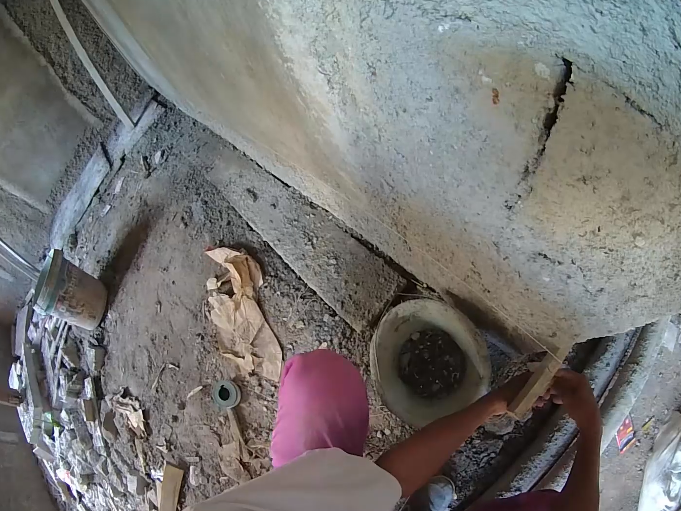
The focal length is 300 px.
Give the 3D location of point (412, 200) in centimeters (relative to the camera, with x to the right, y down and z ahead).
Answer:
(10.4, -8.1, 42.5)

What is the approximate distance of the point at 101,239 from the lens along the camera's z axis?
4.767 feet

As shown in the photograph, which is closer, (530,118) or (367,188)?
(530,118)

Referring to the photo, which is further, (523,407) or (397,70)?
(523,407)

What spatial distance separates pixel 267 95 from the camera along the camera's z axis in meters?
0.43

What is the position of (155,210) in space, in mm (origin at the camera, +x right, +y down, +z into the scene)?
(-962, -242, 1333)

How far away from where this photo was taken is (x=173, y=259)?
110.5 cm

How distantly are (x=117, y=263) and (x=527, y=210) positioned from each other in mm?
1718

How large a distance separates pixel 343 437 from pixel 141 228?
1.49 m

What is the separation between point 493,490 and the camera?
0.47 metres

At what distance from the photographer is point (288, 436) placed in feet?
1.19

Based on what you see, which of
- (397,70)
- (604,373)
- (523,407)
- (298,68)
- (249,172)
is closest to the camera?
(397,70)

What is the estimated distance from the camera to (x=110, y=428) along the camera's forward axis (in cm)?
87.7

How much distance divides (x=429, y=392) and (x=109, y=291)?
5.086 ft

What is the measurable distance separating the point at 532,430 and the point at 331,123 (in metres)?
0.79

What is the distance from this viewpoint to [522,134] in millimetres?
183

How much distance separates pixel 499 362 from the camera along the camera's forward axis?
0.64 m

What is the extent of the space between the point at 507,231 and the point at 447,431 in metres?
0.29

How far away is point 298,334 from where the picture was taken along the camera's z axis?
2.709 feet

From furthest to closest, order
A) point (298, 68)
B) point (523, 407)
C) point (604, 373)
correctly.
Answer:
1. point (604, 373)
2. point (523, 407)
3. point (298, 68)

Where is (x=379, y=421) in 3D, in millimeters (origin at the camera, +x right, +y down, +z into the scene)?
(94, 422, 676)

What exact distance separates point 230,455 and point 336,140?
0.91 m

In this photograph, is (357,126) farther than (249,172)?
No
